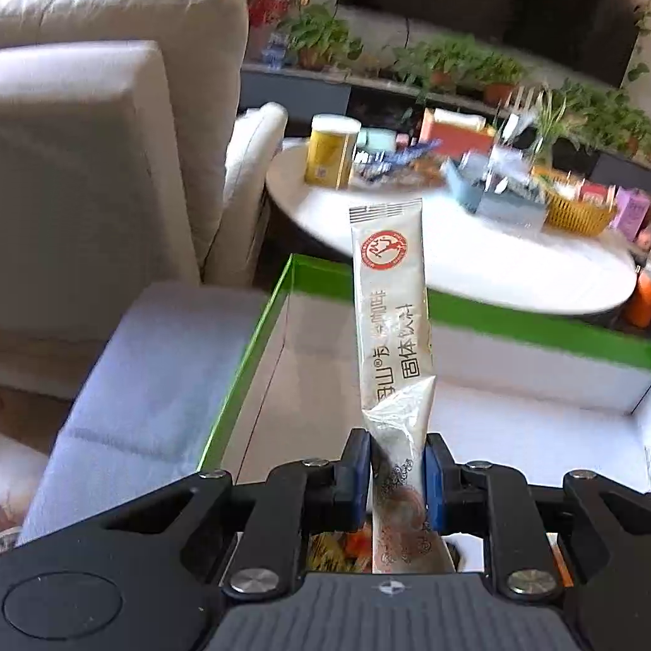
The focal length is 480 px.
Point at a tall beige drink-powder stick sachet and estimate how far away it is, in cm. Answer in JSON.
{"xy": [389, 281], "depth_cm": 15.6}
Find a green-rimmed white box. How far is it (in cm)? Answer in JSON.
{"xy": [540, 395], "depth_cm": 31.3}
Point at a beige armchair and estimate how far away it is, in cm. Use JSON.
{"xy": [70, 158], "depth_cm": 28.7}
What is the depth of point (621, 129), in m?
2.088
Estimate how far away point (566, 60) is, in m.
1.976
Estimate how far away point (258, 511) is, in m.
0.078
